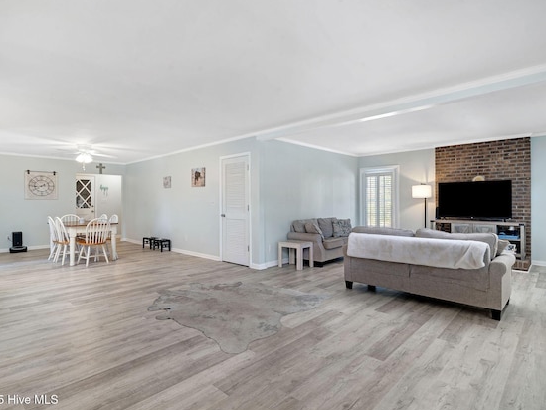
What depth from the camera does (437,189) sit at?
673cm

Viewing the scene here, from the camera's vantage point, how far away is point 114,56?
2.64m

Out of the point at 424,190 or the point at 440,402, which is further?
the point at 424,190

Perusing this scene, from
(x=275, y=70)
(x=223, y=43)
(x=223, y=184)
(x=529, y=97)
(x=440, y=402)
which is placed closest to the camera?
(x=440, y=402)

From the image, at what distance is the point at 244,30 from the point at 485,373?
2.91m

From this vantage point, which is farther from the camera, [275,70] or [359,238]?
[359,238]

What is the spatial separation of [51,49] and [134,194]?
23.4 ft

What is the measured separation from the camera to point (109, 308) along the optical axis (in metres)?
3.57

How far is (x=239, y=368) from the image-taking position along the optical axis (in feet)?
7.43

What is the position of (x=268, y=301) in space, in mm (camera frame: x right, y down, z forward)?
(-54, 1145, 3756)

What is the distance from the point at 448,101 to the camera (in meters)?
3.28

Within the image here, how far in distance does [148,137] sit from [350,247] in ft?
13.7

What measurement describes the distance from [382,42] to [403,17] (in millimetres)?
311

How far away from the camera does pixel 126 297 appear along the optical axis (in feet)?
13.2

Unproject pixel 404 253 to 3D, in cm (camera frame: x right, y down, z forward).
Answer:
(152, 56, 357)

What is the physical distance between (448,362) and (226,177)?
4.91 metres

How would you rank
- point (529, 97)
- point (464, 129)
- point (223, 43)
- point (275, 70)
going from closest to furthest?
point (223, 43) < point (275, 70) < point (529, 97) < point (464, 129)

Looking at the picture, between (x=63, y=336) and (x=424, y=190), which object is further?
(x=424, y=190)

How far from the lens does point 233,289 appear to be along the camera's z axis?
14.1ft

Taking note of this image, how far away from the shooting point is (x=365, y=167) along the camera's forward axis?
8.12 m

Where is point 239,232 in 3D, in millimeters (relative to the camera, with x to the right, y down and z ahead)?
(-637, 524, 6044)

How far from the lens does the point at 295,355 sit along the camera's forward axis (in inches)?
95.9

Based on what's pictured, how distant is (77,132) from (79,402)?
4854mm
